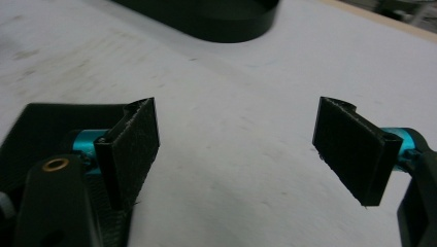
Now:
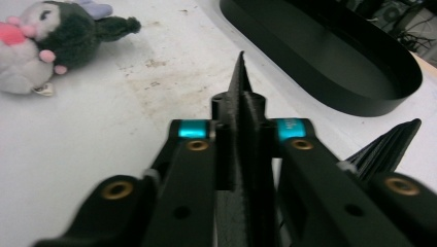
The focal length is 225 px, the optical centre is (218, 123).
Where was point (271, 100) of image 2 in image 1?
[156, 52]
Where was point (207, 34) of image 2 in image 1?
[80, 14]
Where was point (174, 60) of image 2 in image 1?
[47, 46]
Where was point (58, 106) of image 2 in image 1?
out of view
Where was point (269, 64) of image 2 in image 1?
[150, 23]
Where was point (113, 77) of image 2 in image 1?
out of view
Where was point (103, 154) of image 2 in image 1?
out of view
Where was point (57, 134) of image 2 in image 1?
out of view
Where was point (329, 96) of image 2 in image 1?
[208, 31]
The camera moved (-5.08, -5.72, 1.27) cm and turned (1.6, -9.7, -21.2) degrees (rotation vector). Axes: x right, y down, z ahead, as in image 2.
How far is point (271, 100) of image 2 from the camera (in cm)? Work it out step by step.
In image 1: (156, 52)
Lens distortion: small
Without the rotation = (156, 52) rotated by (-1.6, 9.7, 21.2) degrees = (223, 50)
Parallax in y = 50 - 100 = -50 px
Pixels from centre = 50 - 123 = -73 px
Depth = (focal length * move down - pixels from centre * move ahead) / parallax = (225 * (-5.72) - (-73) * 1.27) / (-50) = (-1287 - (-92.71)) / (-50) = -1194.29 / (-50) = 23.9 cm
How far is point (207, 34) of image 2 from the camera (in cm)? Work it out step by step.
In image 1: (80, 14)
Lens distortion: small
Without the rotation = (80, 14) rotated by (-1.6, 9.7, 21.2) degrees = (171, -4)
Parallax in y = -4 - 34 = -38 px
Pixels from centre = -4 - 123 = -127 px
Depth = (focal length * move down - pixels from centre * move ahead) / parallax = (225 * (-5.72) - (-127) * 1.27) / (-38) = (-1287 - (-161.29)) / (-38) = -1125.71 / (-38) = 29.6 cm
